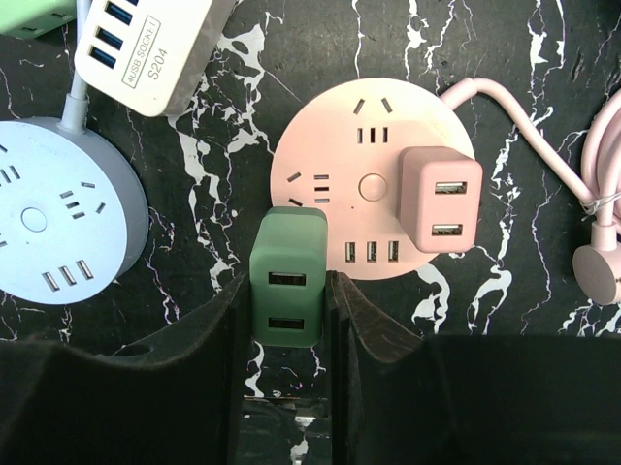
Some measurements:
Query: will need to grip the teal plug at pixel (289, 251), how wide is it
Round it.
Result: approx. 3 centimetres
Query: How far back from the lens is the teal plug at pixel (289, 251)? Round it.
Result: approx. 13 centimetres
Query: Before I go further, how long is the teal plug at pixel (289, 251)? Round it.
Result: approx. 5 centimetres
Query: What's the distance from my viewpoint to the white power strip at pixel (146, 50)? Round it.
Result: approx. 18 centimetres
